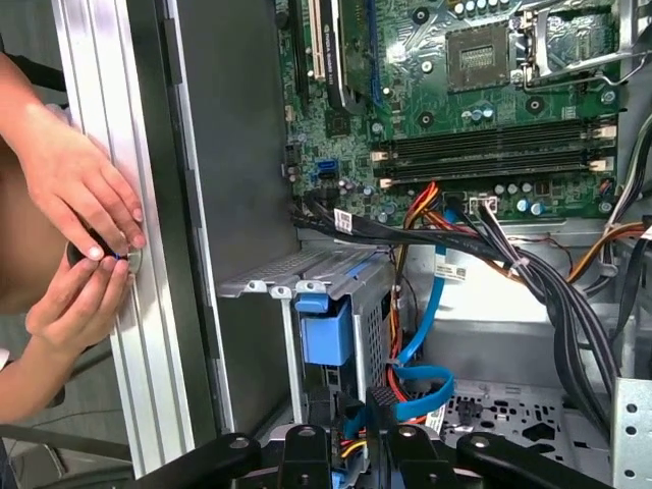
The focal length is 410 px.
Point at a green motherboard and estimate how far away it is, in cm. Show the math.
Position in the image: (438, 109)
Edges: (285, 112), (617, 112)
Apparent size = 617 − 285 = 332 px
Real size ≈ 24.2 cm
Distance from the camera = focal length × real size ÷ apparent size = 410 × 24.2 ÷ 332 = 29.9 cm
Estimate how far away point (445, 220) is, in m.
0.270
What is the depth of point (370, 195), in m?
0.330
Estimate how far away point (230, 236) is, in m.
0.250
